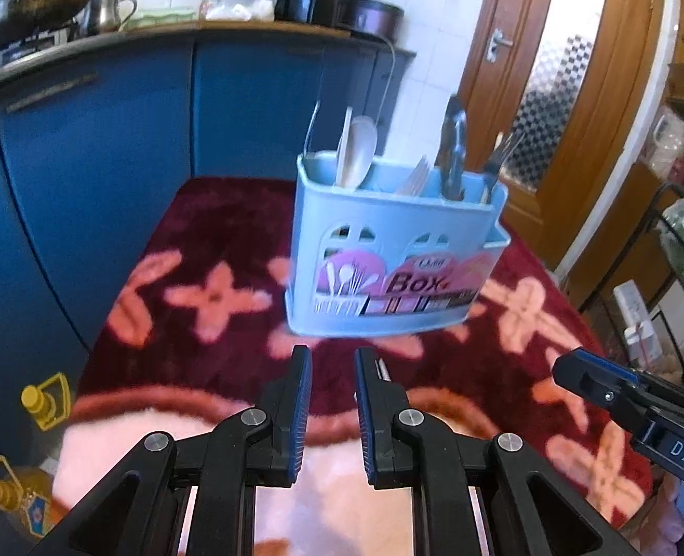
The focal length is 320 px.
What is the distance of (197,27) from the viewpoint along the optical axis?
15.42 inches

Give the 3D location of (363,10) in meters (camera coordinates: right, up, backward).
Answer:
(0.099, 1.147, -1.020)

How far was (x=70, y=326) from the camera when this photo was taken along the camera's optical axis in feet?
1.53

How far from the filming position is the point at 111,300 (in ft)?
1.83

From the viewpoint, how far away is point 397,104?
4.873 ft

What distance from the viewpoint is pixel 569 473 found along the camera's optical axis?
0.20 m

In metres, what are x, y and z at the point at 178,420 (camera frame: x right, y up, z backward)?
(-0.114, -0.101, -0.189)

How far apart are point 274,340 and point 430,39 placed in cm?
160.6

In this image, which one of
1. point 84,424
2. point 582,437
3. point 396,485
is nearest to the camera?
point 396,485

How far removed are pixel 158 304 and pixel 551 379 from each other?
40.2 cm

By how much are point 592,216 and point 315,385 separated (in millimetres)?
1689

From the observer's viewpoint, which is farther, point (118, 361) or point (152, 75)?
point (152, 75)

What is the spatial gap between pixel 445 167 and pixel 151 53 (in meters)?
0.51

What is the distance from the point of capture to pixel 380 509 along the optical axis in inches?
6.80

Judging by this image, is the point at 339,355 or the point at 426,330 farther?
the point at 426,330

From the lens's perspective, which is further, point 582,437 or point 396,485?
point 582,437

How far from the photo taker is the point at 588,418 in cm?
24.0

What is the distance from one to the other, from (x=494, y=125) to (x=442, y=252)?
145.5cm

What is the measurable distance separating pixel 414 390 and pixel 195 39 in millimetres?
648

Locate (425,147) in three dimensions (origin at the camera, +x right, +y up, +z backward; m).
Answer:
(0.440, 0.685, -1.553)

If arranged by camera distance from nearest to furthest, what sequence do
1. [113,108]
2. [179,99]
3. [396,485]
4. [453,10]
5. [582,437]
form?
[396,485] → [582,437] → [113,108] → [179,99] → [453,10]

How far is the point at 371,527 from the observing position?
162mm

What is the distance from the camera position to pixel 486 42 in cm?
107.8
